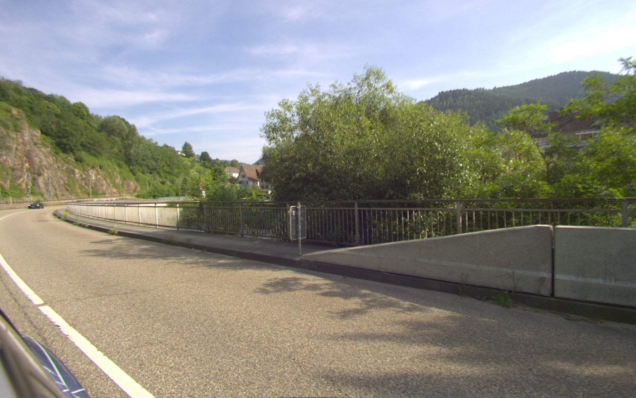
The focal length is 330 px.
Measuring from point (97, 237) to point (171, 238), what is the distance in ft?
20.9

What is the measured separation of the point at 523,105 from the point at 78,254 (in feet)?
38.8

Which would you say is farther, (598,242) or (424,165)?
(424,165)

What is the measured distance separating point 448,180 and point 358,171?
118 inches

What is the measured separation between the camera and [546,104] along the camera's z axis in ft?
16.2

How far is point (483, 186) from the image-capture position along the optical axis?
6.95m

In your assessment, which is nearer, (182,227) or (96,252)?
(96,252)

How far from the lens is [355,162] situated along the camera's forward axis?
8.52m

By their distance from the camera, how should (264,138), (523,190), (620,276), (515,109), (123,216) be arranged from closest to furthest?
(620,276) → (515,109) → (523,190) → (264,138) → (123,216)

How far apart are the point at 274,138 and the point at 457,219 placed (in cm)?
570

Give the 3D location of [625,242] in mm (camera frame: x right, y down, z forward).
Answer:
(3754, 521, 3972)

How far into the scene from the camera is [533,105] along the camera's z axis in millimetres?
5168

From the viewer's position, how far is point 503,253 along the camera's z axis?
4757mm

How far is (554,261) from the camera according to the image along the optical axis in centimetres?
438

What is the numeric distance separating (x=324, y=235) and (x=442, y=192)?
3.16m

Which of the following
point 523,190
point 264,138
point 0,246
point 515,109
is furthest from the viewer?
point 0,246

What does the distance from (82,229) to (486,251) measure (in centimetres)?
2254

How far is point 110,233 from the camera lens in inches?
630

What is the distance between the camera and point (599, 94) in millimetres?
6300

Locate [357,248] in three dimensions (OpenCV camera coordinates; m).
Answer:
(1.21, 1.34, 9.01)

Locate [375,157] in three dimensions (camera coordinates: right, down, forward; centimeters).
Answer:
(157, -98, 829)

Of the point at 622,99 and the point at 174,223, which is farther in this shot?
the point at 174,223

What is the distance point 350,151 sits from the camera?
8.66 metres
